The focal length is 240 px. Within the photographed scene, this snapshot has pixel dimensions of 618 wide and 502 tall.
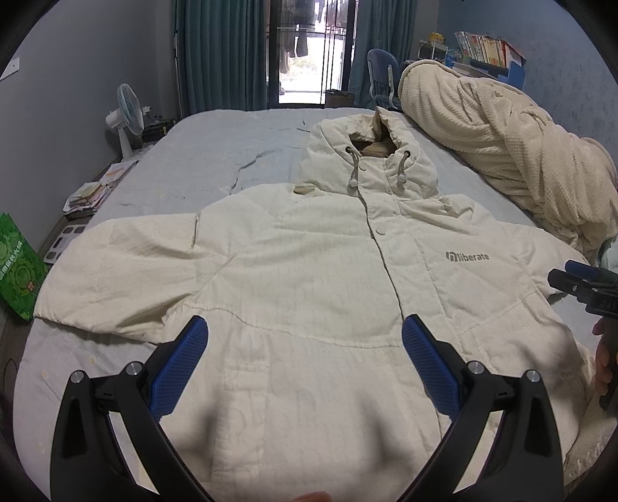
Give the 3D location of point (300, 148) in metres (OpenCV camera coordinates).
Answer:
(-0.018, -0.270, 0.573)

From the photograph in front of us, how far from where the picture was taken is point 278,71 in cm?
193.7

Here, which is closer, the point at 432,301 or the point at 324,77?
the point at 432,301

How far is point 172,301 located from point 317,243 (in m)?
0.188

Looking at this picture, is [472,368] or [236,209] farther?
[236,209]

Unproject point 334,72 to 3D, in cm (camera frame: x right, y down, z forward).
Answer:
(29.8, -199.7, 206.6)

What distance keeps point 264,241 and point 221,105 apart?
7.705ft

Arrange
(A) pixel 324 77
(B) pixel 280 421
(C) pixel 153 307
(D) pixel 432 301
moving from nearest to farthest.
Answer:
(B) pixel 280 421 < (C) pixel 153 307 < (D) pixel 432 301 < (A) pixel 324 77

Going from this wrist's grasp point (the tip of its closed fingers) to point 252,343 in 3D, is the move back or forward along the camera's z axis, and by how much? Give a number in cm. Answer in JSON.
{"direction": "forward", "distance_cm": 6.2}

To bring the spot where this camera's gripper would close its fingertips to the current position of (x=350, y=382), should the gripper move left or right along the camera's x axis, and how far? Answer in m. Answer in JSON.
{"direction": "right", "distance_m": 0.035}

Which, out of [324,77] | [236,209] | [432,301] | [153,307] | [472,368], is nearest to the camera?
[472,368]

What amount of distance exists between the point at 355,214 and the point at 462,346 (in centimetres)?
23.6

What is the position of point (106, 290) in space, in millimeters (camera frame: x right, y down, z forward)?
(-246, 47, 211)

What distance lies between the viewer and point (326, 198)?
36.1 centimetres

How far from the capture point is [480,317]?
0.235m

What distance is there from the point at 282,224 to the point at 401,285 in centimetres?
17.3

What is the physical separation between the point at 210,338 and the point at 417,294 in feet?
0.749

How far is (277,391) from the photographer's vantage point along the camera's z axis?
0.522 ft

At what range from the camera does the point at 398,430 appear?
0.429ft

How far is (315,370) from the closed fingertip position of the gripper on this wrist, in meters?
0.079

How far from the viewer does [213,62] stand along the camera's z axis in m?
1.594

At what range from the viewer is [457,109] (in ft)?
2.026

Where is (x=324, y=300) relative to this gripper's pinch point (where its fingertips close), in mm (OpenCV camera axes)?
(18, 15, 116)

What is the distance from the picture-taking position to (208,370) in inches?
6.39

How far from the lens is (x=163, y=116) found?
6.116 feet

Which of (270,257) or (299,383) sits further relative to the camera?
(270,257)

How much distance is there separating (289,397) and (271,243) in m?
0.186
